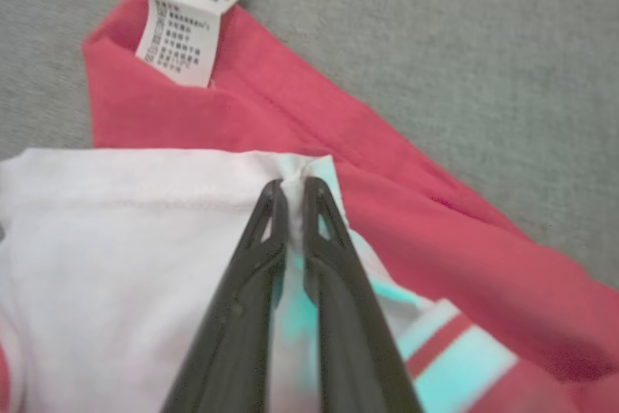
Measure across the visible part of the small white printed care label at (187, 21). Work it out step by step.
True size ≈ 2.5 cm
Opposite edges: (149, 5), (218, 35)
Apparent size = √((218 - 149)² + (35 - 5)²) = 75 px
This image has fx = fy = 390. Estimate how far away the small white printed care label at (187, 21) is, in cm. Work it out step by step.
Depth = focal length · true size / apparent size = 390 · 2.5 / 75 = 13.0 cm
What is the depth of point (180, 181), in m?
0.111
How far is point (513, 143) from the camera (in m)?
0.118
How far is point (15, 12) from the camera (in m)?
0.156
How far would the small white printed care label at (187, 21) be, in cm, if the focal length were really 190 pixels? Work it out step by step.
Depth = focal length · true size / apparent size = 190 · 2.5 / 75 = 6.3 cm
